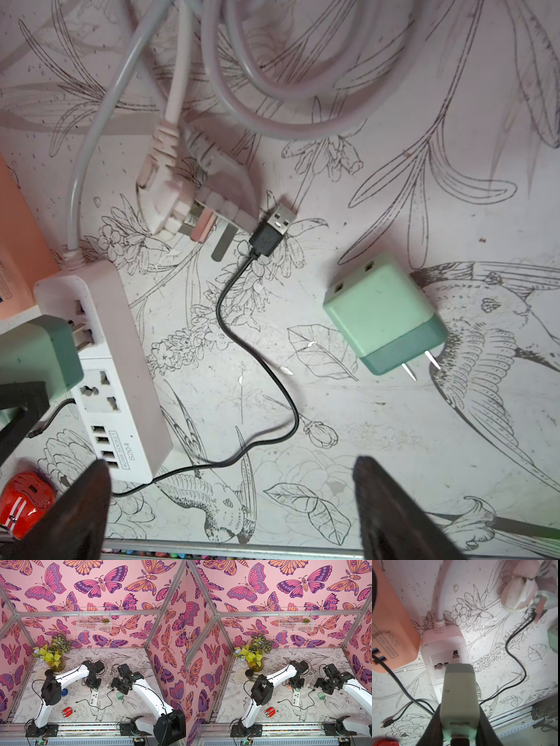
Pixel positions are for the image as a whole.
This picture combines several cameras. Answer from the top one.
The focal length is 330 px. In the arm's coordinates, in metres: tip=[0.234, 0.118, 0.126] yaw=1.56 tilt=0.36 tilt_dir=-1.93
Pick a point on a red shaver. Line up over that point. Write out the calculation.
Red shaver: at (23, 502)
Spot straight below the gripper: (301, 312)
Gap right in the picture ≈ -0.257 m
Gap up in the picture ≈ -0.222 m
Picture right, in the arm's axes = (cos(yaw), sin(yaw)) = (cos(1.56), sin(1.56)) = (0.011, 1.000)
Picture up, in the arm's axes = (-sin(yaw), cos(yaw)) = (-1.000, 0.011)
Move = gap right · picture right + gap up · picture up = -0.257 · (0.011, 1.000) + (-0.222) · (-1.000, 0.011) = (0.219, -0.259) m
Target = tip + move = (0.234, 0.118) + (0.219, -0.259) = (0.453, -0.141) m
Distance to move = √(0.219² + (-0.259)²) = 0.339 m
Lined up to begin with (within 0.02 m)? 0.339 ≥ 0.02, so no
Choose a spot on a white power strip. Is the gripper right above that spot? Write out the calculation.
White power strip: at (120, 367)
Spot straight below the gripper: (301, 312)
Gap right in the picture ≈ -0.119 m
Gap up in the picture ≈ -0.047 m
Picture right, in the arm's axes = (cos(yaw), sin(yaw)) = (cos(1.56), sin(1.56)) = (0.011, 1.000)
Picture up, in the arm's axes = (-sin(yaw), cos(yaw)) = (-1.000, 0.011)
Move = gap right · picture right + gap up · picture up = -0.119 · (0.011, 1.000) + (-0.047) · (-1.000, 0.011) = (0.046, -0.120) m
Target = tip + move = (0.234, 0.118) + (0.046, -0.120) = (0.280, -0.002) m
Distance to move = √(0.046² + (-0.120)²) = 0.129 m
Lined up (within 0.02 m)? 0.129 ≥ 0.02, so no
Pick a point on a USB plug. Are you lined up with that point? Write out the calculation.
USB plug: at (273, 225)
Spot straight below the gripper: (301, 312)
Gap right in the picture ≈ -0.019 m
Gap up in the picture ≈ 0.049 m
Picture right, in the arm's axes = (cos(yaw), sin(yaw)) = (cos(1.56), sin(1.56)) = (0.011, 1.000)
Picture up, in the arm's axes = (-sin(yaw), cos(yaw)) = (-1.000, 0.011)
Move = gap right · picture right + gap up · picture up = -0.019 · (0.011, 1.000) + 0.049 · (-1.000, 0.011) = (-0.049, -0.018) m
Target = tip + move = (0.234, 0.118) + (-0.049, -0.018) = (0.185, 0.100) m
Distance to move = √((-0.049)² + (-0.018)²) = 0.052 m
Lined up (within 0.02 m)? 0.052 ≥ 0.02, so no
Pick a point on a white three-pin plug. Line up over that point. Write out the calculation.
White three-pin plug: at (161, 195)
Spot straight below the gripper: (301, 312)
Gap right in the picture ≈ -0.072 m
Gap up in the picture ≈ 0.064 m
Picture right, in the arm's axes = (cos(yaw), sin(yaw)) = (cos(1.56), sin(1.56)) = (0.011, 1.000)
Picture up, in the arm's axes = (-sin(yaw), cos(yaw)) = (-1.000, 0.011)
Move = gap right · picture right + gap up · picture up = -0.072 · (0.011, 1.000) + 0.064 · (-1.000, 0.011) = (-0.065, -0.071) m
Target = tip + move = (0.234, 0.118) + (-0.065, -0.071) = (0.169, 0.047) m
Distance to move = √((-0.065)² + (-0.071)²) = 0.096 m
Lined up to begin with (within 0.02 m)? 0.096 ≥ 0.02, so no
